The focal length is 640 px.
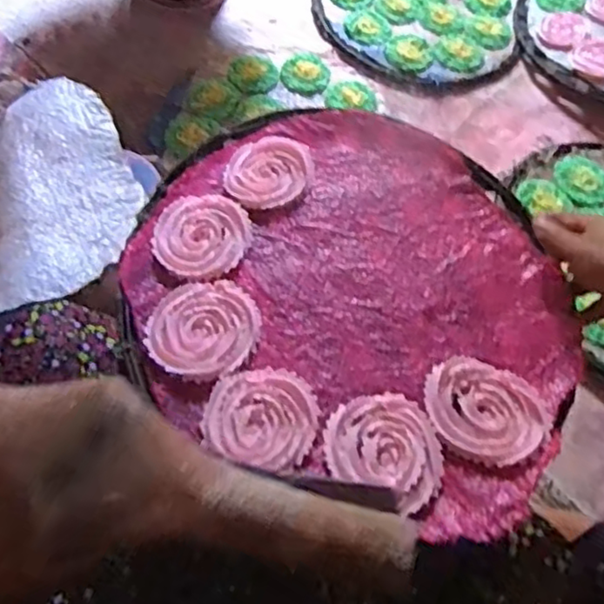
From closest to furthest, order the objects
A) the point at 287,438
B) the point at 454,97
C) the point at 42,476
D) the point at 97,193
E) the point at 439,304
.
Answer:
the point at 42,476
the point at 287,438
the point at 439,304
the point at 97,193
the point at 454,97

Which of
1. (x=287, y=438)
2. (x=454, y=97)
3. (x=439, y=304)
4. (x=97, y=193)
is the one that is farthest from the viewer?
(x=454, y=97)

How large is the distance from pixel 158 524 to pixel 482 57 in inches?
38.27

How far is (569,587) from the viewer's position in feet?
1.871

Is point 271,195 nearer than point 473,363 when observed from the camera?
No

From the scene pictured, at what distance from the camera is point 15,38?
0.956 metres

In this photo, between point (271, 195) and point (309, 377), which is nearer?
point (309, 377)

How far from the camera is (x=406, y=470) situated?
470mm

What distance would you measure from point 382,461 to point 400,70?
73.3 cm

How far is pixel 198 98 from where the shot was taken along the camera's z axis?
937 mm

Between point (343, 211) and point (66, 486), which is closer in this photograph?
point (66, 486)

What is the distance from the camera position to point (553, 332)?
1.783 feet

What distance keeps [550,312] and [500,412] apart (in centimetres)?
10.5

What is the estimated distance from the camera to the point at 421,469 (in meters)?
0.472

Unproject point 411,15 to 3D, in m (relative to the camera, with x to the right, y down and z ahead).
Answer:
(0.195, -0.509, 1.069)

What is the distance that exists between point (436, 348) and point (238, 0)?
80.6 centimetres

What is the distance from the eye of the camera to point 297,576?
0.554 metres

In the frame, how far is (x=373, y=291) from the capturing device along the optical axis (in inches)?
21.54

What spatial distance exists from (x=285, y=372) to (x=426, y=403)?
0.106m

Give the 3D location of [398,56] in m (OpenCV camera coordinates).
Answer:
(0.162, -0.414, 1.023)

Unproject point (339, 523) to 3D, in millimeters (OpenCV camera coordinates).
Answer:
(15, 90, 298)

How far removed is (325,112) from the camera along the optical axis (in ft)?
2.073

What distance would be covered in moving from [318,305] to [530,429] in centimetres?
17.7
